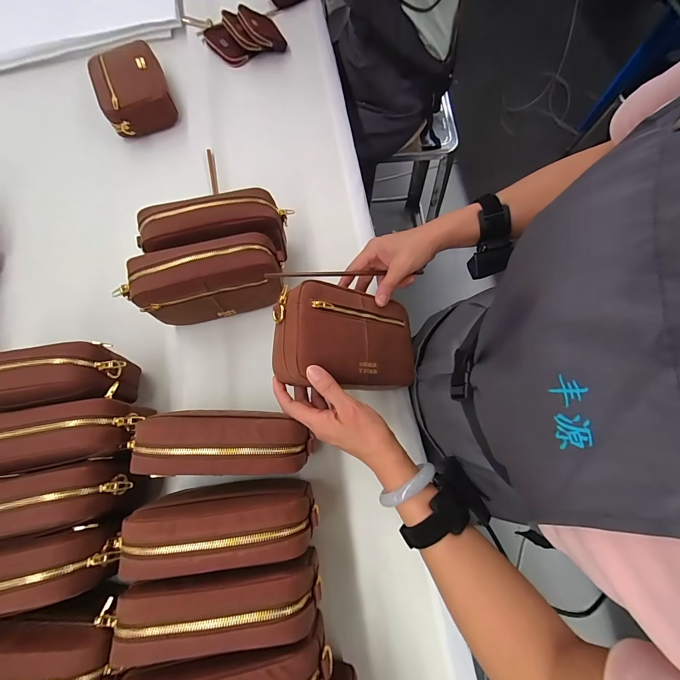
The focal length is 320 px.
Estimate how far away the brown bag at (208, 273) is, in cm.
45.2
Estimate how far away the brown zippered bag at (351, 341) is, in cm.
41.1
